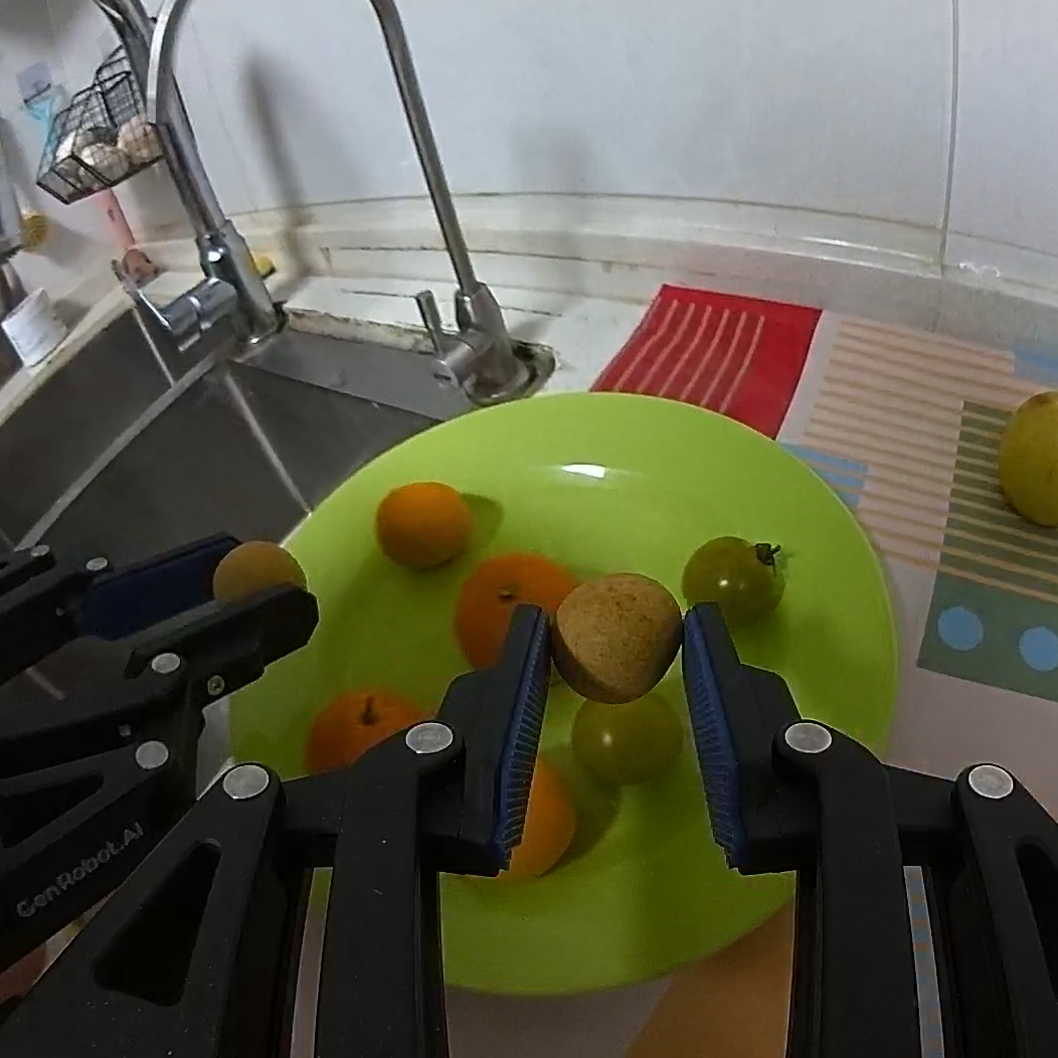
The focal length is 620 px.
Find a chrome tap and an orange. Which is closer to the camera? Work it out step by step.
Chrome tap: at (481, 358), depth ≈ 31.2 cm
Orange: at (424, 522), depth ≈ 20.9 cm
Comparison: 20.9 < 31.2
Closer: orange
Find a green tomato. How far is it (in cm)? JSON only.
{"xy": [626, 744], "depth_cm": 14.5}
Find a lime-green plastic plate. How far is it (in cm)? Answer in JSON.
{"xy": [597, 481], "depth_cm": 23.9}
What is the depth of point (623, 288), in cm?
35.0
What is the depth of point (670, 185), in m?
0.311
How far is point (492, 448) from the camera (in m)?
0.251
